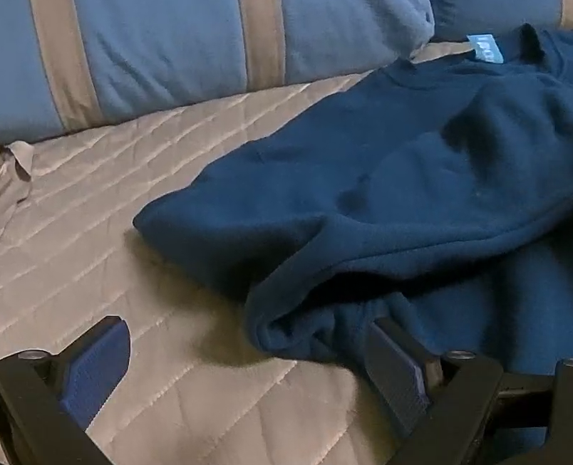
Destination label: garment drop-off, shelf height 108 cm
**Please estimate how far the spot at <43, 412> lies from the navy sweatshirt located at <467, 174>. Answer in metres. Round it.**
approx. 0.28 m

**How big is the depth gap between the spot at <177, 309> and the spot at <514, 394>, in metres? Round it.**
approx. 0.20 m

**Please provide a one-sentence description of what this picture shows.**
A rumpled dark blue piece of fabric, apparently a garment, lies on a beige quilted surface in front of blue cushions with tan stripes, with parts of a gripper visible along the lower edge.

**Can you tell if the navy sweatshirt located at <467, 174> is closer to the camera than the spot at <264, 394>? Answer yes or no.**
no

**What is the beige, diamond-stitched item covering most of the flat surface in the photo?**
It is a quilted fabric cover.

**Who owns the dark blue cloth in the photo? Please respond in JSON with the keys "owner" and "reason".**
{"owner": null, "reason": "The owner cannot be determined from the photo."}

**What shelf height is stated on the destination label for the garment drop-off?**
The stated shelf height is 108 cm.

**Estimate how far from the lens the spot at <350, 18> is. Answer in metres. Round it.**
approx. 0.48 m

